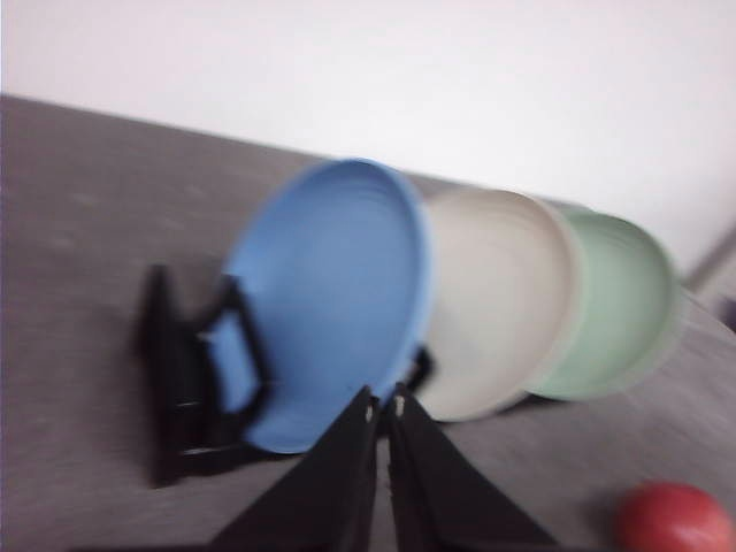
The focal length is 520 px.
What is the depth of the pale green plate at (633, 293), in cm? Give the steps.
Real size ≈ 18.0 cm
Edges: (596, 396), (630, 223)
Size in the image = √((630 − 596)² + (396 − 223)²) = 176 px
Distance from the camera = focal length × real size / size in the image = 520 × 18.0 / 176 = 53.2 cm
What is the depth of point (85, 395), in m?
0.350
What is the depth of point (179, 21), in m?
0.615
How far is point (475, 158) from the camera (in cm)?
95.4
